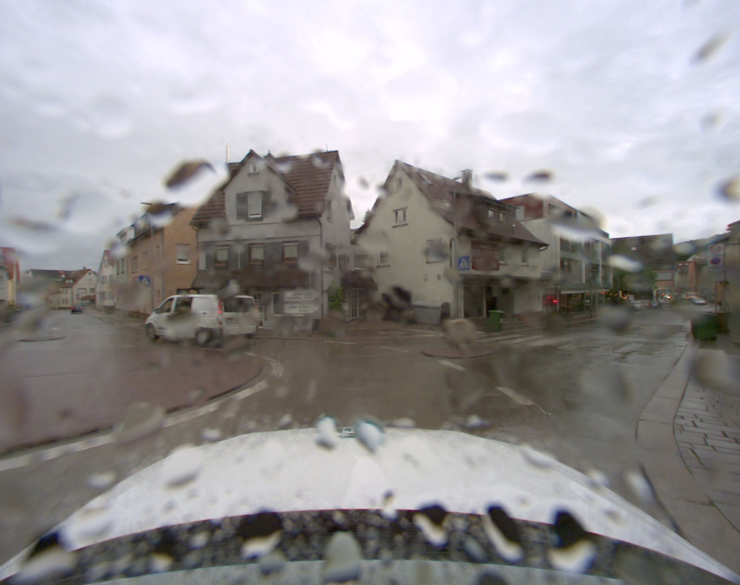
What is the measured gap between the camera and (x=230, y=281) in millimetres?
17810

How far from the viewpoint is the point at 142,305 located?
1150 inches

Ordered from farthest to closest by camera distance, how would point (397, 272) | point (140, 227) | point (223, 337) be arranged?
point (140, 227), point (397, 272), point (223, 337)

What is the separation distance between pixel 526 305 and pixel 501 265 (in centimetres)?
434

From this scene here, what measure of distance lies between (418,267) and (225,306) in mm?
13484

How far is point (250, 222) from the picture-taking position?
18.2 metres

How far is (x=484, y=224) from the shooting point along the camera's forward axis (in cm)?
2361

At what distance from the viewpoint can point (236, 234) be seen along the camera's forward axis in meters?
18.3

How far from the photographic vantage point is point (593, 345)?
1283 cm

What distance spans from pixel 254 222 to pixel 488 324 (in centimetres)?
1483

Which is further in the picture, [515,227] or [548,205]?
[548,205]

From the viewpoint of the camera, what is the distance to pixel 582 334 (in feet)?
55.0

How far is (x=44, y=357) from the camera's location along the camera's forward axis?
887 centimetres

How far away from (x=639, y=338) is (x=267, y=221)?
1754 centimetres

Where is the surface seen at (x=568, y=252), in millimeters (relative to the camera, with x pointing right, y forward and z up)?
(18262, 34569, 3719)

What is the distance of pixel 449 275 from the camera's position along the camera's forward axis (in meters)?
20.9

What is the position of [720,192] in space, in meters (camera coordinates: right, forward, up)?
(8.72, 9.57, 2.48)

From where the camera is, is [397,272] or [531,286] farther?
[531,286]

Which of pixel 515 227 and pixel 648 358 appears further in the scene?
pixel 515 227

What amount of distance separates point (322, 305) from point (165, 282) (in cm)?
1827

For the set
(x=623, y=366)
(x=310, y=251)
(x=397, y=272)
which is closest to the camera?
(x=623, y=366)

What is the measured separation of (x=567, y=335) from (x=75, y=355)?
59.5 feet

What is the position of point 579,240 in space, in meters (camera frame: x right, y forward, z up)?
(21.33, 38.30, 5.24)
